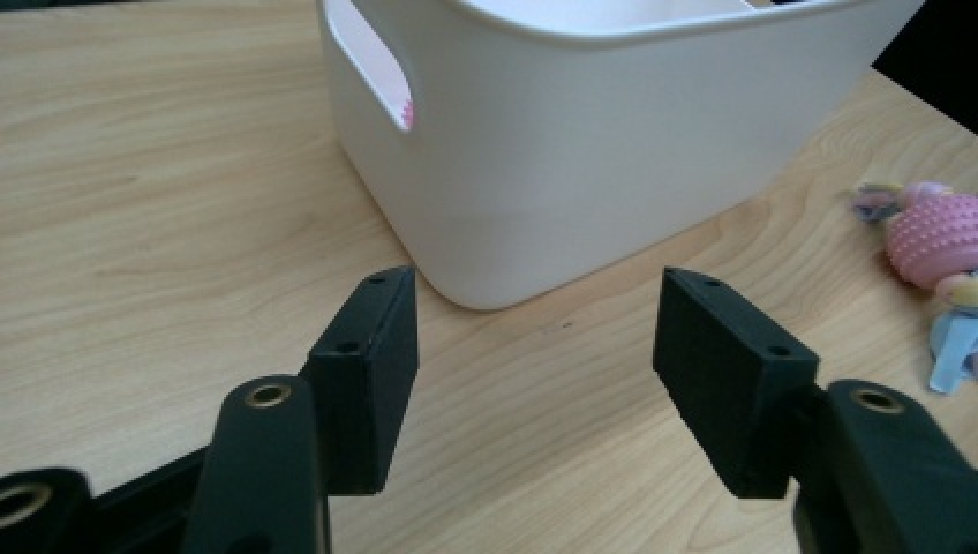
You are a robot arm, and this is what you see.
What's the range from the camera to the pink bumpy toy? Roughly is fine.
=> Approx. 28 cm
